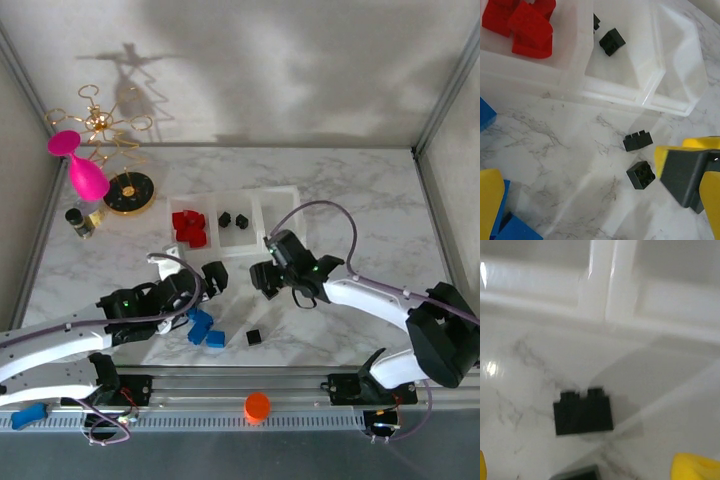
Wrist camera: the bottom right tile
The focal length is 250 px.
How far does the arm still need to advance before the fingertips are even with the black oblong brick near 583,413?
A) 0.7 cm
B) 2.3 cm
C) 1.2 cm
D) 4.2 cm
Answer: D)
